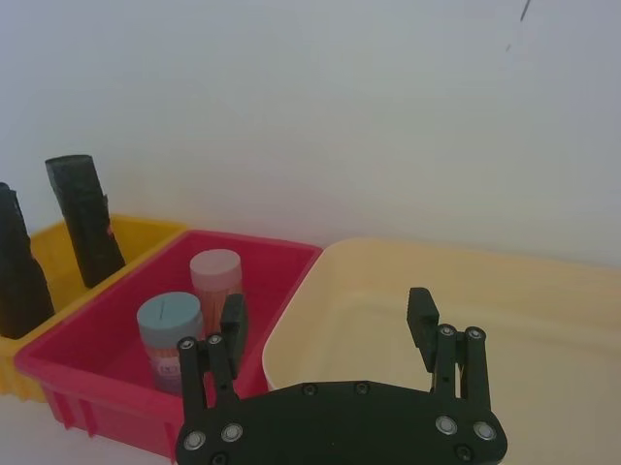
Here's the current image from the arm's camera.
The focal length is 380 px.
**How far is the spot at pixel x=388, y=85 from the cream tub at x=466, y=292? Reply in plain English.**
Straight-line distance, the spot at pixel x=388, y=85 to the cream tub at x=466, y=292: 9.5 inches.

**How far back from the lens is the cream tub at x=466, y=292? Answer in a sentence.**
The cream tub at x=466, y=292 appears at a camera distance of 16.9 inches.

**What distance is the spot at pixel x=134, y=330 from the camera at? Answer in a sentence.**
From where the picture was taken, the spot at pixel x=134, y=330 is about 15.3 inches away.

**Length of the straight line joining the spot at pixel x=18, y=378 and the spot at pixel x=134, y=330? Answer in a sentence.**
Measured point to point, the spot at pixel x=18, y=378 and the spot at pixel x=134, y=330 are 3.9 inches apart.

**Is the spot at pixel x=343, y=305 further away from the camera than the spot at pixel x=563, y=384?**
Yes.

